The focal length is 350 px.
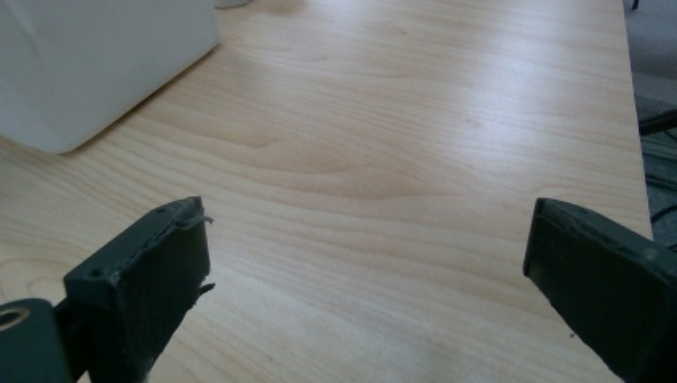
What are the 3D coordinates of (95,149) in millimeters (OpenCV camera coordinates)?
(-149, -26, 211)

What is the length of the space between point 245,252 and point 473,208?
4.53 inches

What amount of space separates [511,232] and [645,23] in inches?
70.47

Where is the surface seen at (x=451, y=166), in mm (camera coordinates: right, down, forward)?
(64, -14, 195)

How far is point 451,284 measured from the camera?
150mm

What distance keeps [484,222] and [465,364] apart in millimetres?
69

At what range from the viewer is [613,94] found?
0.234 meters

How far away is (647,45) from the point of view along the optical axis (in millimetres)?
1266

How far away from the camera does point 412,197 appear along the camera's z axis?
182 millimetres

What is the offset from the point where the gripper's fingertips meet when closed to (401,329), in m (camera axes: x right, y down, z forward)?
(0.017, 0.049, 0.027)

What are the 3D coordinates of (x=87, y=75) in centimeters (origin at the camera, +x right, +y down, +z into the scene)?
(-14.3, -6.6, 19.6)

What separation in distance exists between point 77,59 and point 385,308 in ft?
0.680

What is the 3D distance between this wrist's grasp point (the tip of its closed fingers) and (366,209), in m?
0.065

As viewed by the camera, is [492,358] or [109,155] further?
[109,155]

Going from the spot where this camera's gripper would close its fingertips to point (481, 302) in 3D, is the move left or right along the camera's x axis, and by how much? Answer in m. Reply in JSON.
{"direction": "right", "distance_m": 0.051}

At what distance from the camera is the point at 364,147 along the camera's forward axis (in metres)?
0.206

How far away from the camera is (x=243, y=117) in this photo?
0.227 meters

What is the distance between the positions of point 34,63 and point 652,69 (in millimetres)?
1610

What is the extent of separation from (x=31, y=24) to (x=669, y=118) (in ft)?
4.084

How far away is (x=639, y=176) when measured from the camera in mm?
188

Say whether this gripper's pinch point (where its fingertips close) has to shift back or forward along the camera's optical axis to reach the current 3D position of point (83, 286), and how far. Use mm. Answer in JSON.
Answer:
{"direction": "back", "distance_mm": 56}

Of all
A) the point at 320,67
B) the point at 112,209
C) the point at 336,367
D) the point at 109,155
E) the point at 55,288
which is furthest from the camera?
the point at 320,67

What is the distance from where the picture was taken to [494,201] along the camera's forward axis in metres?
0.179

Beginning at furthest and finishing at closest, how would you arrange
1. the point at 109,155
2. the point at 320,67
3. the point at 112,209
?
1. the point at 320,67
2. the point at 109,155
3. the point at 112,209

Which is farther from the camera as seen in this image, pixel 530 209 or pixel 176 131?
pixel 176 131

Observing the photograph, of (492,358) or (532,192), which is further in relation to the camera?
(532,192)

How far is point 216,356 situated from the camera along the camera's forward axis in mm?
134
